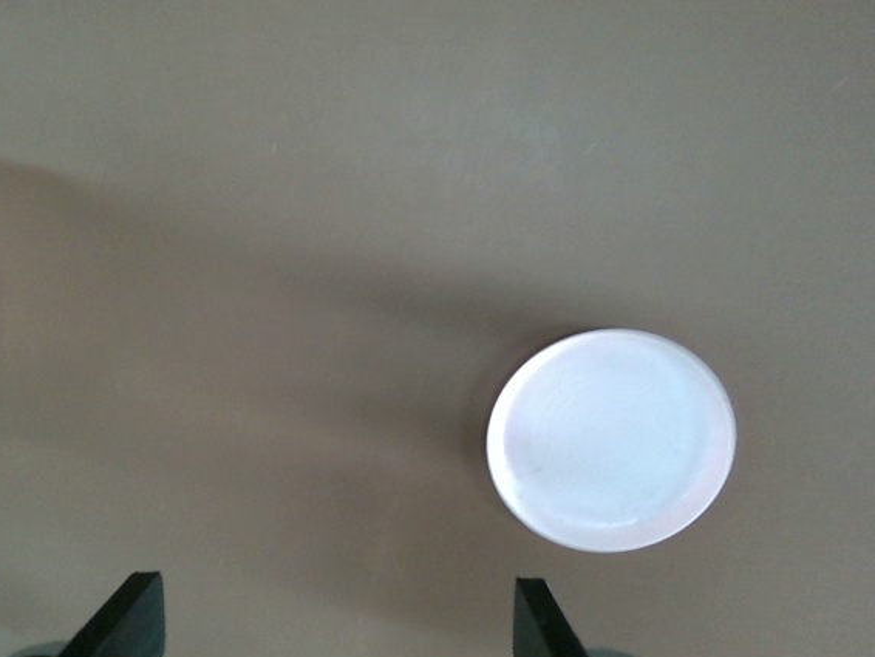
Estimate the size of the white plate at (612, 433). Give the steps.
Actual span ≈ 18.8 cm
Edges: (487, 440), (735, 440)
Apparent span = 735 - 487 = 248 px
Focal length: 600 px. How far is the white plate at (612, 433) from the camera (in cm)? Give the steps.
Distance from the camera = focal length × actual span / apparent span = 600 × 18.8 / 248 = 45.5 cm
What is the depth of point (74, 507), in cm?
60.5
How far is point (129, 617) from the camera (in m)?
0.127
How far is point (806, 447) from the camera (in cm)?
46.1
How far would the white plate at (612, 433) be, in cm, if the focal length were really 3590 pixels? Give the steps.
Distance from the camera = focal length × actual span / apparent span = 3590 × 18.8 / 248 = 272.1 cm
